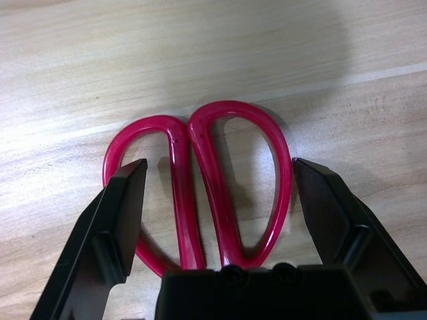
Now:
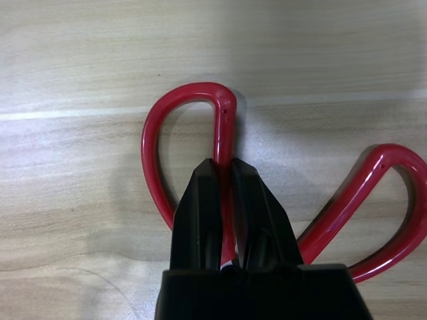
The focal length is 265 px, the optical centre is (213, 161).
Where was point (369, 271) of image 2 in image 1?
hidden
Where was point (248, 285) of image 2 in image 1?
on the gripper
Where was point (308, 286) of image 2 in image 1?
on the gripper
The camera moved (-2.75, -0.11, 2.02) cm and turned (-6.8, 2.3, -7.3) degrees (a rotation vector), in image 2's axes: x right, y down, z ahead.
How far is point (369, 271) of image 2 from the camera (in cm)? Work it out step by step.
Same point in image 1: hidden, so can't triangulate
Depth by eye ≈ 14.2 cm
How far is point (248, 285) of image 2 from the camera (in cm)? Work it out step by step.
Same point in image 1: it moves with the camera, so can't triangulate
Depth by eye ≈ 6.0 cm
